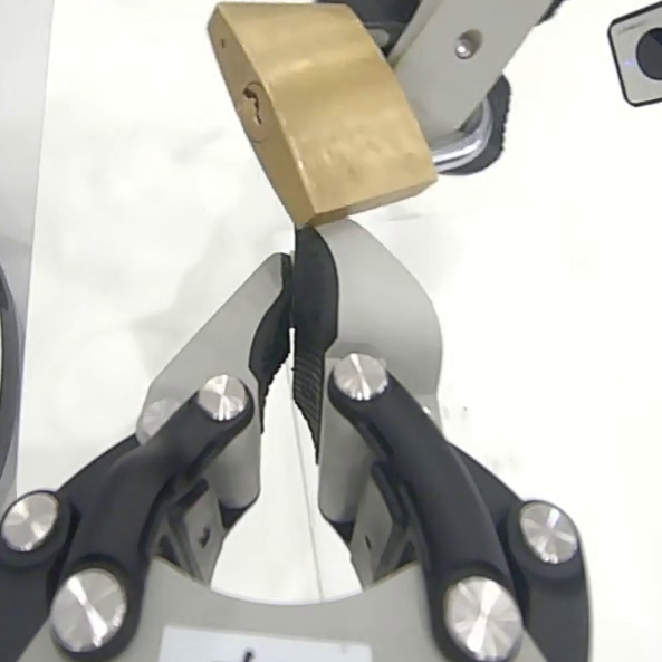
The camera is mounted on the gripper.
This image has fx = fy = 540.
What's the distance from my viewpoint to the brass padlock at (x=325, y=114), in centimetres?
The camera is 10.7 cm from the brass padlock at (x=325, y=114).

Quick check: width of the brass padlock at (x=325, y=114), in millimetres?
Close to 33 mm.

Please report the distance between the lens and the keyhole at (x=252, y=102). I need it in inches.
Estimated at 4.4 in.

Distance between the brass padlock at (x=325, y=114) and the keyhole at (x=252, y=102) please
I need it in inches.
approx 0.6 in

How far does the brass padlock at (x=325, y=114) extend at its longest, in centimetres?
I make the brass padlock at (x=325, y=114) about 4.7 cm.

